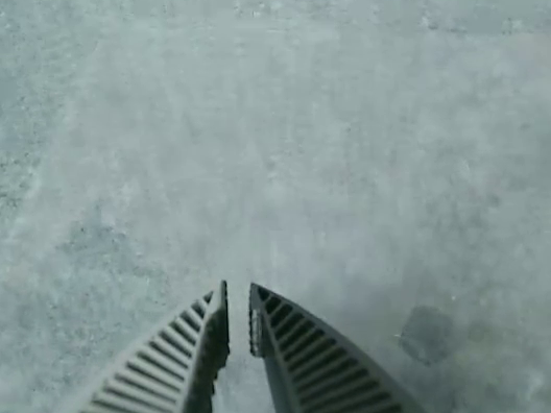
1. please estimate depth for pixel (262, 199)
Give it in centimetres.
25.9 cm.
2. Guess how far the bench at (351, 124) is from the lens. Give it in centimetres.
29.1 cm.
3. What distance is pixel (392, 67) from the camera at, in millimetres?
319 mm.
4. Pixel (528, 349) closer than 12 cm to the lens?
No.
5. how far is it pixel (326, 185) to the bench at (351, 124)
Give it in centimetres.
5.0 cm.
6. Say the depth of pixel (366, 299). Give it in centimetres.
22.6 cm.
